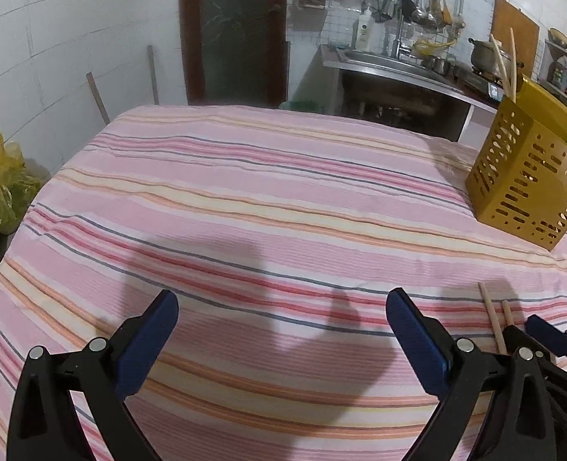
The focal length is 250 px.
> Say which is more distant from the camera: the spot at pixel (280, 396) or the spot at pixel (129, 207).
The spot at pixel (129, 207)
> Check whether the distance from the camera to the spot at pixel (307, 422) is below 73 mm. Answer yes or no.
No
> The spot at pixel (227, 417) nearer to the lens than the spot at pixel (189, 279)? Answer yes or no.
Yes
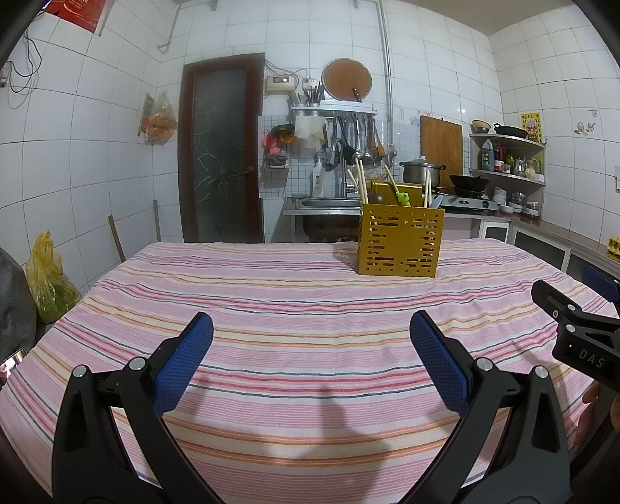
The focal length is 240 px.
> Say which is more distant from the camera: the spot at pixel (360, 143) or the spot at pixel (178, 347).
The spot at pixel (360, 143)
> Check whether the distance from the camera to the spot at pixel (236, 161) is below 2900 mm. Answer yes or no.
Yes
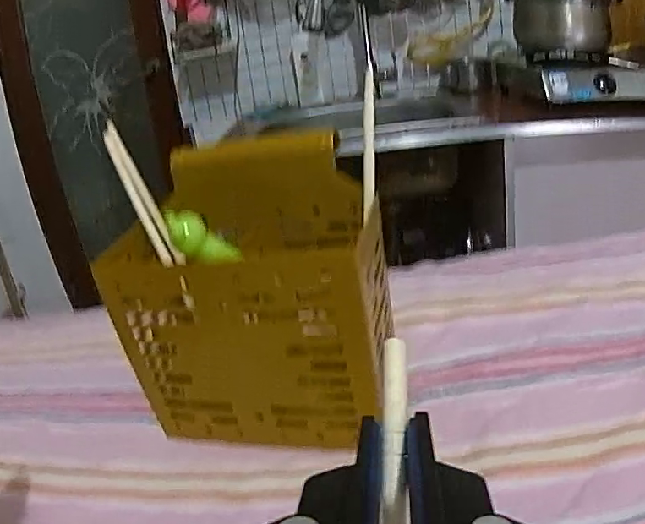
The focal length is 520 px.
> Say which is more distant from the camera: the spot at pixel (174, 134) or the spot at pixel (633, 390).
The spot at pixel (174, 134)
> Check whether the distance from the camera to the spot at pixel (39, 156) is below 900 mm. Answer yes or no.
No
